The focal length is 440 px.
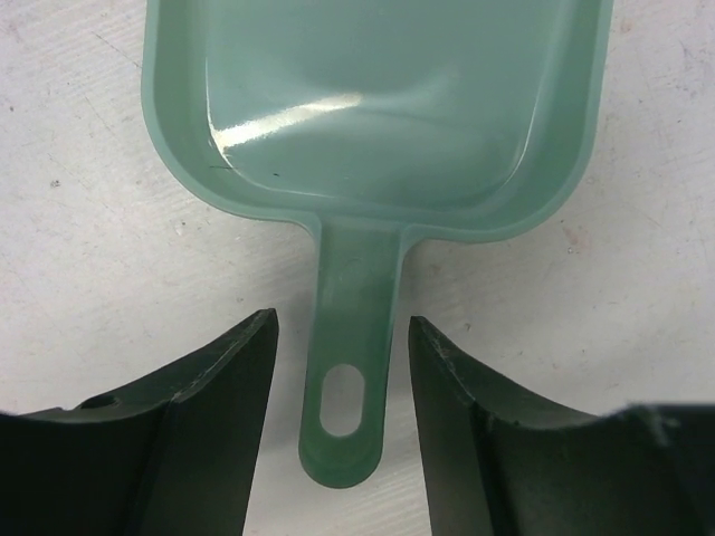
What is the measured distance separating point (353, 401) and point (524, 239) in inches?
3.63

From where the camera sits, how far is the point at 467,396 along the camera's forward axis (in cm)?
8.0

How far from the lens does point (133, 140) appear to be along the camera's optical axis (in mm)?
157

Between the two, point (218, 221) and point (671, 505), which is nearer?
point (671, 505)

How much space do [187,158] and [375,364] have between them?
9.8 cm

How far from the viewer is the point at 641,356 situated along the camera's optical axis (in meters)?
0.18

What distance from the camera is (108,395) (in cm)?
8.0

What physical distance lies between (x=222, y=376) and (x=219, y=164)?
8.9cm

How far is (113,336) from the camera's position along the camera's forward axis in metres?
0.17

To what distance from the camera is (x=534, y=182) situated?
16.2cm

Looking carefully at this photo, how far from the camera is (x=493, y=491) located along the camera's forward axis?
0.06m

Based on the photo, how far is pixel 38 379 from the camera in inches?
6.80

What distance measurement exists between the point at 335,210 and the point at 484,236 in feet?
0.18

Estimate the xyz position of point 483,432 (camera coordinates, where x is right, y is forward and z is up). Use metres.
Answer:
(0.019, 0.064, -0.023)

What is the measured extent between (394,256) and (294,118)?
61mm

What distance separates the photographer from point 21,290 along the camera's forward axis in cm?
16.6

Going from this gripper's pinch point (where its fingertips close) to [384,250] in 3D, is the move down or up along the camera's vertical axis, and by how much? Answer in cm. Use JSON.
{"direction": "up", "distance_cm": 2.5}

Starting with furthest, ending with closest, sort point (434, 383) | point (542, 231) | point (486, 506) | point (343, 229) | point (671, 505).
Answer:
point (542, 231) > point (343, 229) > point (434, 383) > point (486, 506) > point (671, 505)

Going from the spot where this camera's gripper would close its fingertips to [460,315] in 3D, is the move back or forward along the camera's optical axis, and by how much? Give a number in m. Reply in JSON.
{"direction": "forward", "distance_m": 0.023}

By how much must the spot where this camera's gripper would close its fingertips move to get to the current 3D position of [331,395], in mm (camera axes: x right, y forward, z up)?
(-5, 27, -32)

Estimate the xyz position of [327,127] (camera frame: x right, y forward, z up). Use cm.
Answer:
(-1.0, 15.7, 5.2)

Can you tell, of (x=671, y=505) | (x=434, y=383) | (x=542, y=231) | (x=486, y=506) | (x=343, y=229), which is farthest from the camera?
(x=542, y=231)

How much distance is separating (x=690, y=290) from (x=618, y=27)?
0.10 meters

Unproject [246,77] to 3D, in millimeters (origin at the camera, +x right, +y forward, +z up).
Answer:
(-38, 153, 69)

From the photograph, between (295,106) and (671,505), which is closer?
(671,505)

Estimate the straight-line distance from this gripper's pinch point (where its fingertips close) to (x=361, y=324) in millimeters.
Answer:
7

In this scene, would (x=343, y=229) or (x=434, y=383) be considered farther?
(x=343, y=229)
